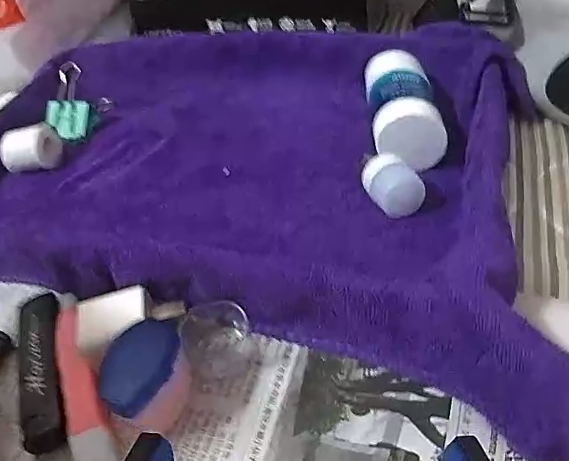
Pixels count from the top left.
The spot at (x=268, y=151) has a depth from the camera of 0.292 metres.
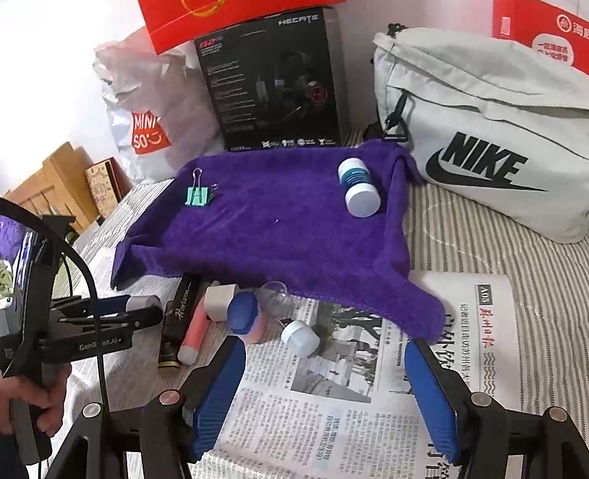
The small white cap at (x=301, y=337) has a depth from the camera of 0.205 metres.
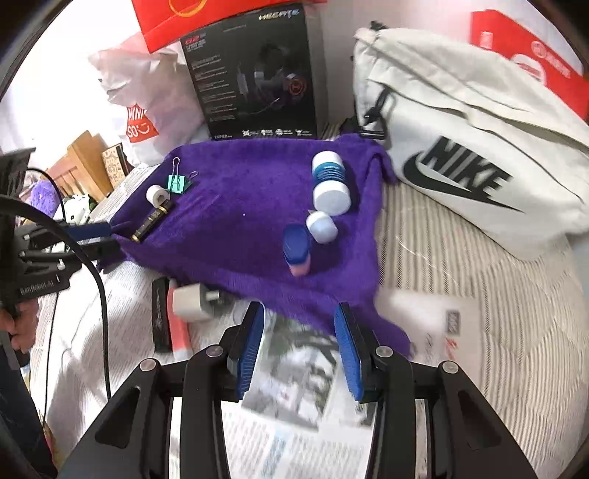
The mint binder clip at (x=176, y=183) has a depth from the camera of 0.294 metres.
